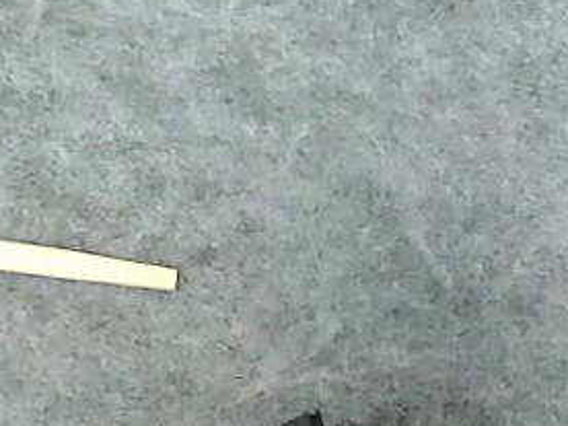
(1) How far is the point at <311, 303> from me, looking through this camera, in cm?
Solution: The point at <311, 303> sits about 19.3 cm away.
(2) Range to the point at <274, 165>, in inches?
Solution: Roughly 8.1 in from the viewpoint.
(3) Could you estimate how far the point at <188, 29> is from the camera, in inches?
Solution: 8.5 in, roughly.
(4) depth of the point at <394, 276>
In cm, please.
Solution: The camera is 20.0 cm from the point at <394, 276>.
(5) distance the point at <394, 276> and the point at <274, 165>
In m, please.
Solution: Straight line: 0.036 m.
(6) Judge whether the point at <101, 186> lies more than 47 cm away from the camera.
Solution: Nope.
